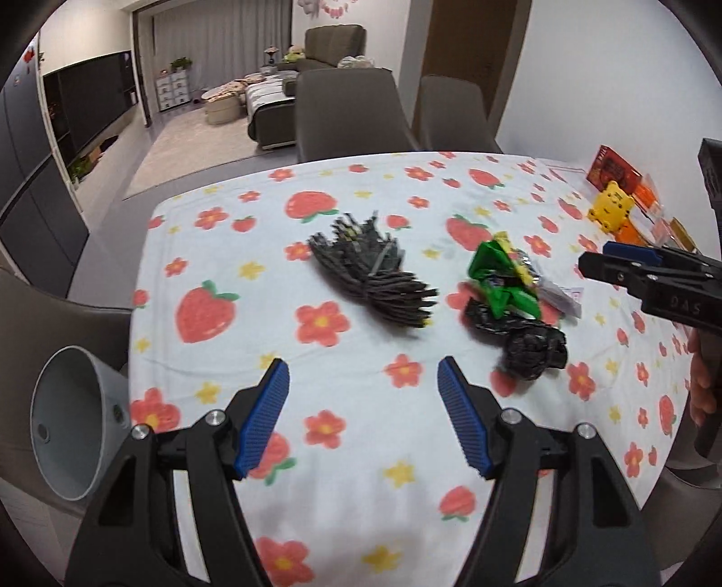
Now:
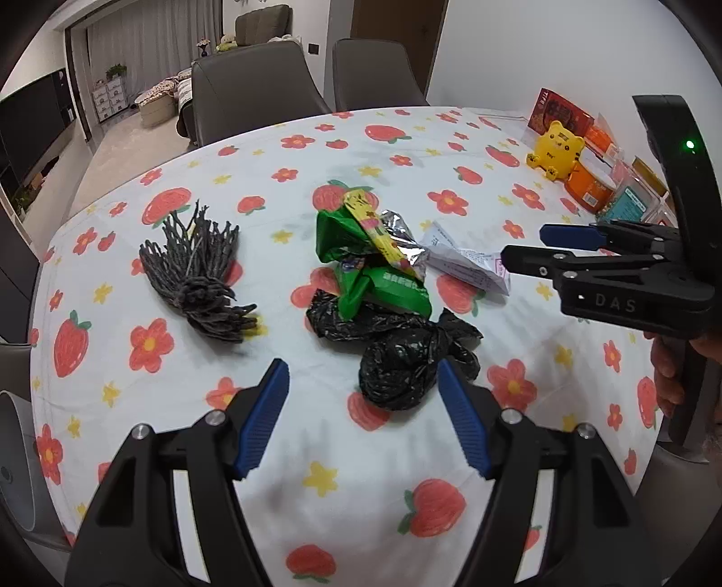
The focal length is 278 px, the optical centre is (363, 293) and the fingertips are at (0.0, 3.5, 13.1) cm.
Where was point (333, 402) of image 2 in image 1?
[483, 374]
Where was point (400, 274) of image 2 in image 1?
[528, 292]
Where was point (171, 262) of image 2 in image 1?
[353, 255]
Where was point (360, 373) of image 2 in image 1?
[502, 356]
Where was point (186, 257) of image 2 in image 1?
[363, 254]
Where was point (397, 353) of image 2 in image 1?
[531, 341]
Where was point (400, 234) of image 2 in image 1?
[528, 267]
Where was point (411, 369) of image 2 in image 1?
[539, 352]
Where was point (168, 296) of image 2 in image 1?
[352, 283]
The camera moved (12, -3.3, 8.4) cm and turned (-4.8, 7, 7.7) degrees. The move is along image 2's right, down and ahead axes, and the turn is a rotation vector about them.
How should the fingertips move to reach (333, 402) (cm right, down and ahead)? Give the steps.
Same point in image 1: (483, 374)
Lens distortion: too large to triangulate
Estimated depth ≈ 19.4 cm
Right of the camera ≈ -2.2 cm
Down from the camera ≈ 8.1 cm
From the fingertips = (right, down, depth) − fingertips = (-2.2, 8.1, 19.4) − (0.0, 3.5, 13.1) = (-2.2, 4.6, 6.3) cm
Between the fingers? no
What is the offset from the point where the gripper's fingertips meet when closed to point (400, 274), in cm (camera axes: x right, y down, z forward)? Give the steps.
Same point in image 1: (528, 292)
Lens distortion: too large to triangulate
Estimated depth ≈ 20.7 cm
Right of the camera = (x − centre x) × depth ÷ focal length = (400 − 363) × 20.7 ÷ 278 = 2.8 cm
Down from the camera = (y − centre y) × depth ÷ focal length = (274 − 293) × 20.7 ÷ 278 = -1.4 cm
From the fingertips = (right, down, depth) − fingertips = (2.8, -1.4, 20.7) − (0.0, 3.5, 13.1) = (2.8, -4.9, 7.6) cm
Between the fingers? no
